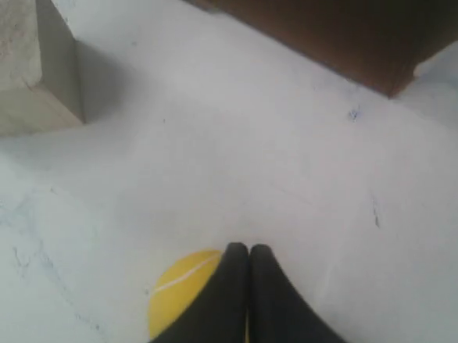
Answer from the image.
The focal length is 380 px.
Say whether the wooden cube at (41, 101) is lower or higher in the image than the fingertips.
higher

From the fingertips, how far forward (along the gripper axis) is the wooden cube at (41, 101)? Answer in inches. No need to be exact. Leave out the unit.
3

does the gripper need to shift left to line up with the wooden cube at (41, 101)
yes

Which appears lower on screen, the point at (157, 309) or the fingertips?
the point at (157, 309)

